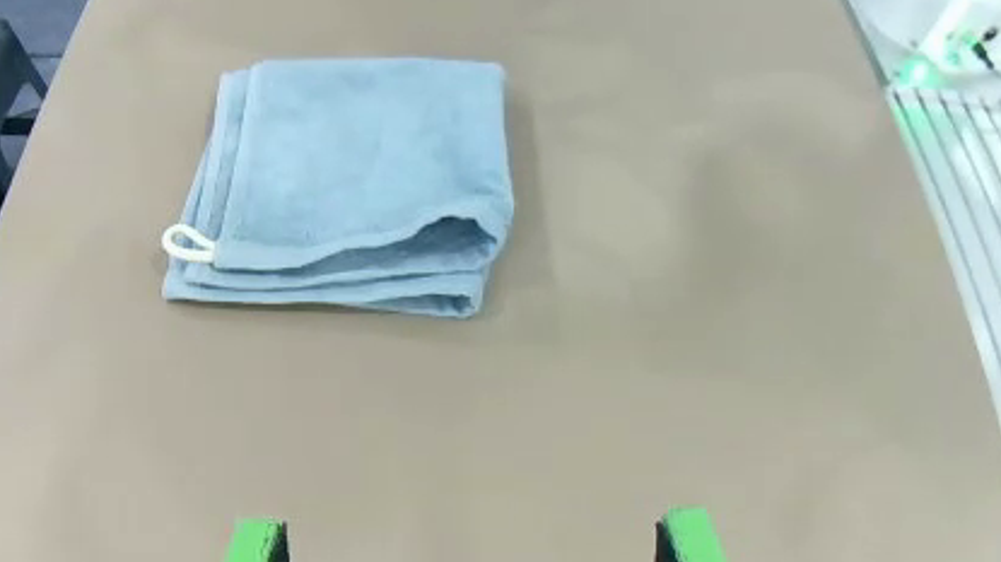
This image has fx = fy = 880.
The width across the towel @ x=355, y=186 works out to 189 millimetres.
